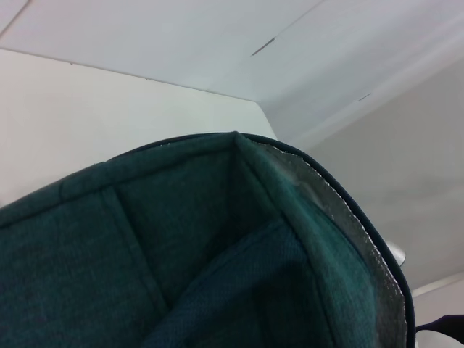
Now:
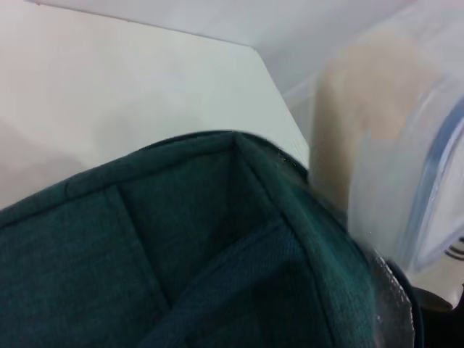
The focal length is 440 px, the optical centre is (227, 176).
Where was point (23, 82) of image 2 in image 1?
[64, 126]
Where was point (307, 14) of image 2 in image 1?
[307, 71]
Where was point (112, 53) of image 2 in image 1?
[136, 103]
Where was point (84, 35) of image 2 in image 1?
[113, 88]
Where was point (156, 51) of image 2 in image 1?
[173, 102]
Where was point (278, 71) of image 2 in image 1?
[281, 122]
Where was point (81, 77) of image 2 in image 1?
[111, 123]
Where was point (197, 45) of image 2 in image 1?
[208, 98]
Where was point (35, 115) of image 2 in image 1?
[73, 154]
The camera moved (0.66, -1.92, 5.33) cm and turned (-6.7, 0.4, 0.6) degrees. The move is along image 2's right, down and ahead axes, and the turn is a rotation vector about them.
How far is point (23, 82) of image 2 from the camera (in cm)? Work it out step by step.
In image 1: (64, 126)
Lens distortion: small
Without the rotation = (64, 126) rotated by (6.7, -0.4, -0.6) degrees = (56, 75)
Parallax in x = 56 - 23 = 33 px
Pixels from centre = 56 - 227 = -171 px
Depth = (focal length × move right - pixels from centre × move ahead) / parallax = (440 × 0.66 - (-171) × 5.33) / 33 = (290.4 - (-911.43)) / 33 = 1201.83 / 33 = 36.4 cm
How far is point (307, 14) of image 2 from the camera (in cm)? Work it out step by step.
In image 1: (307, 71)
Lens distortion: small
Without the rotation = (307, 71) rotated by (6.7, -0.4, -0.6) degrees = (305, 14)
Parallax in x = 305 - 307 = -2 px, too small to triangulate
Depth ≈ 80.1 cm
